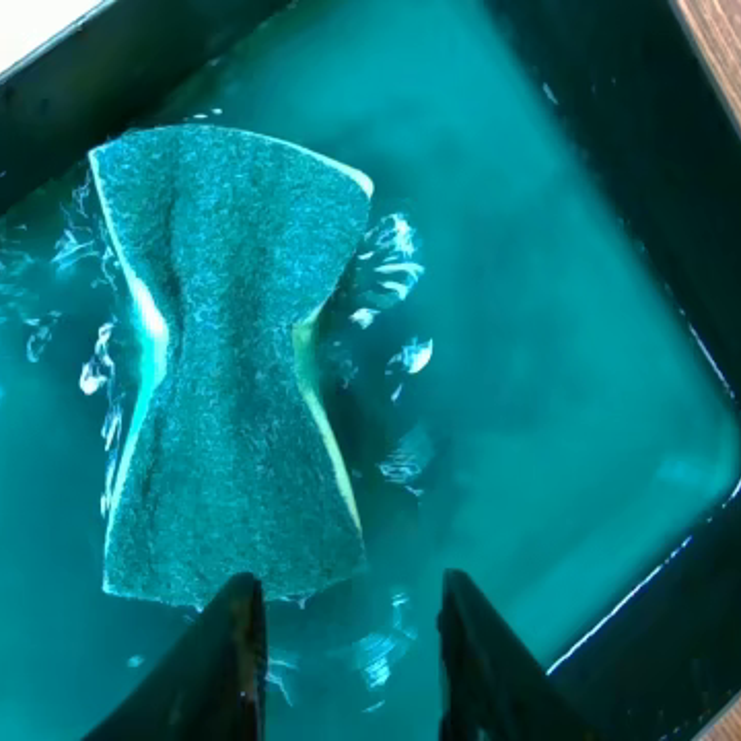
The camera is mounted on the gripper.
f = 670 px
how far till the fingertips are even with the green sponge
Roughly is fine.
It's 5 cm.
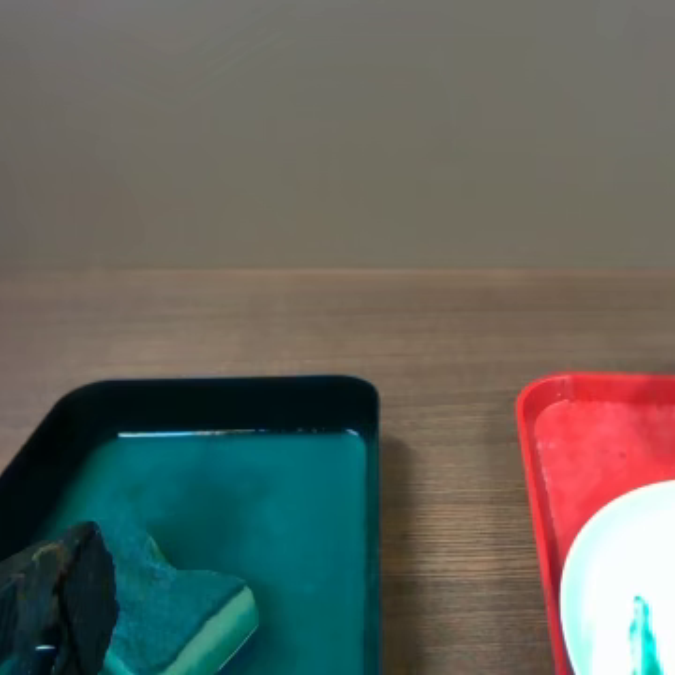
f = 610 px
how far till the fingertips are even with the green sponge
Roughly is fine.
It's 10 cm.
